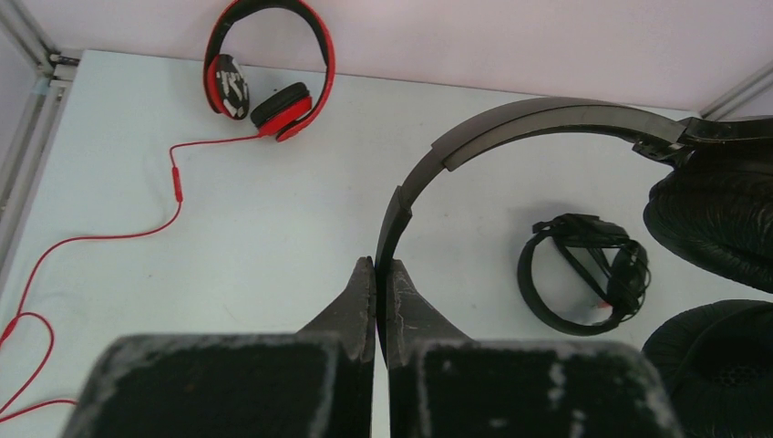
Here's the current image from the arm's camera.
How is the ear cup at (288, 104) positioned relative to the camera? Give its x, y, z in millimetres, where the axes are x forward, y right, z up.
[505, -130, 149]
Please provide the camera-relative position of the black headphones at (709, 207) as an (x, y, z) triple in millimetres, using the convention x forward, y right, z up.
[117, 96, 4]
